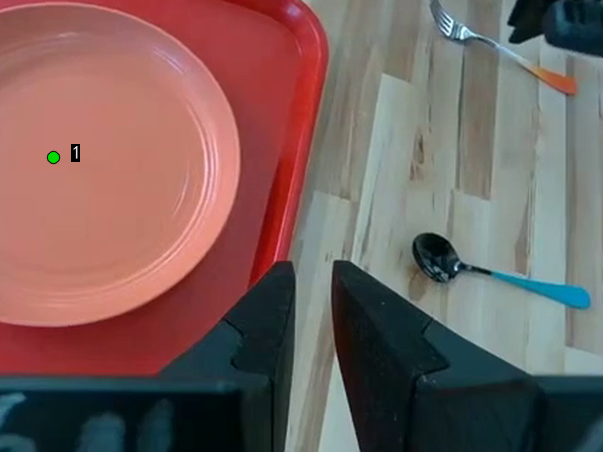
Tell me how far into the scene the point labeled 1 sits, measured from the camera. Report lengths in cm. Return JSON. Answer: {"result_cm": 35.9}
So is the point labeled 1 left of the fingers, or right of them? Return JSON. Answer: {"result": "left"}
